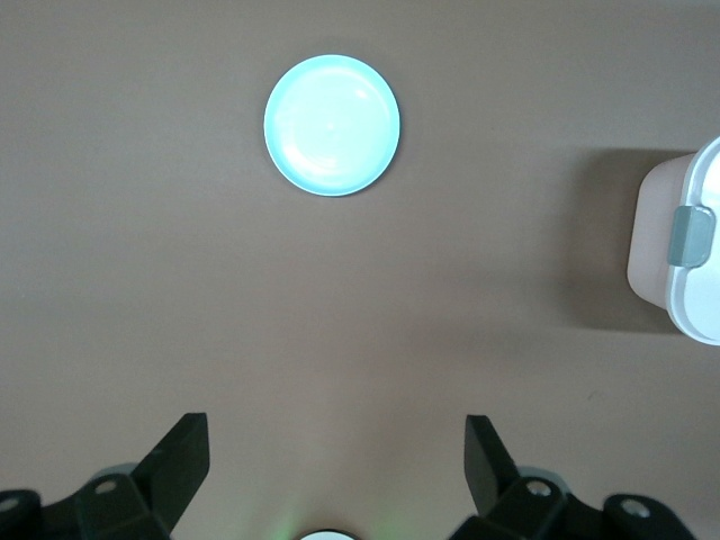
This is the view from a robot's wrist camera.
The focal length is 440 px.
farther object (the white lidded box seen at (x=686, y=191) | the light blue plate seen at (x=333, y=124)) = the light blue plate
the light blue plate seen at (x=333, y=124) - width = 19 centimeters
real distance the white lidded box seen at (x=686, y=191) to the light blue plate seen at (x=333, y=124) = 43 centimeters
